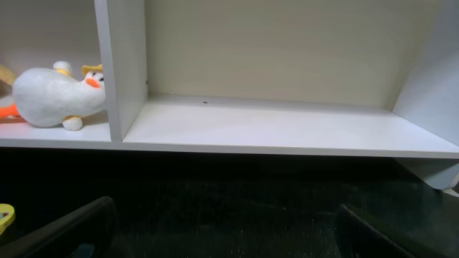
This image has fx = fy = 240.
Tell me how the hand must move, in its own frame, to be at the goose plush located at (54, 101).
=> 219mm left, 30mm down and 193mm forward
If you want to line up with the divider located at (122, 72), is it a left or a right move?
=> left
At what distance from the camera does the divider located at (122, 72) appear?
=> around 308mm
